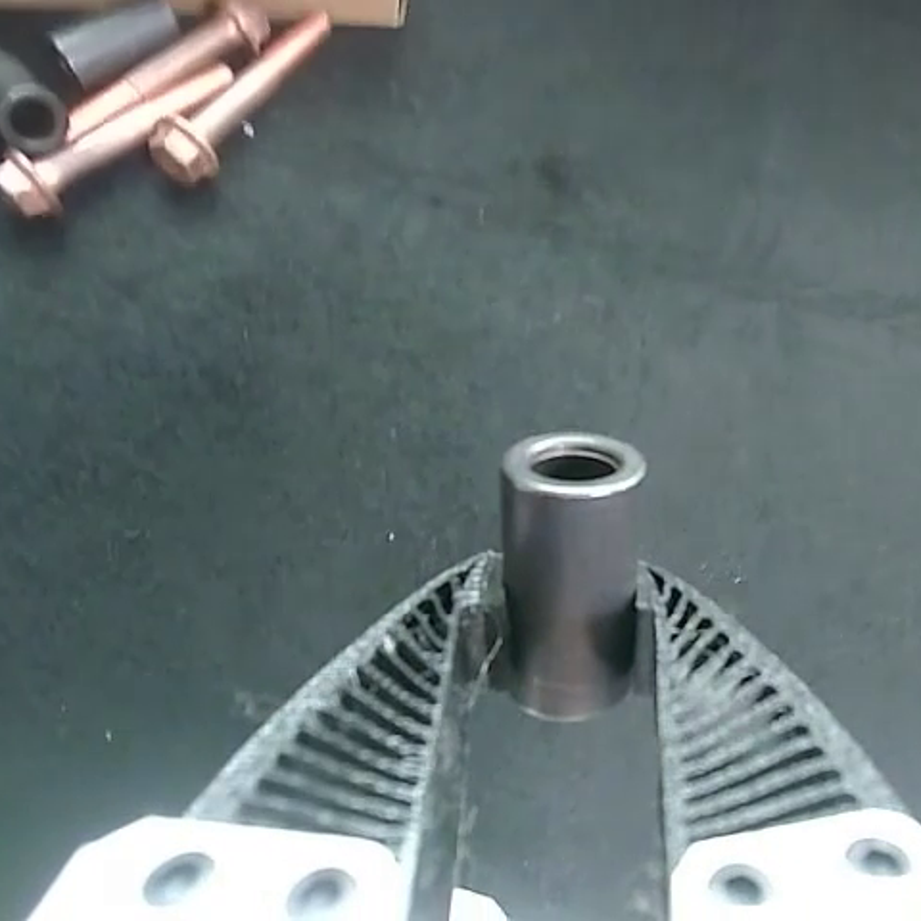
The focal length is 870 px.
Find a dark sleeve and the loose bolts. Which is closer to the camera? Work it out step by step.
Dark sleeve: pixel (572, 547), depth ≈ 12.0 cm
Loose bolts: pixel (164, 87), depth ≈ 26.7 cm
Compare the depths: 12.0 < 26.7
Closer: dark sleeve
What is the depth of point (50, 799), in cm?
21.5
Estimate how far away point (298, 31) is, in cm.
28.7
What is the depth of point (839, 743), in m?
0.094
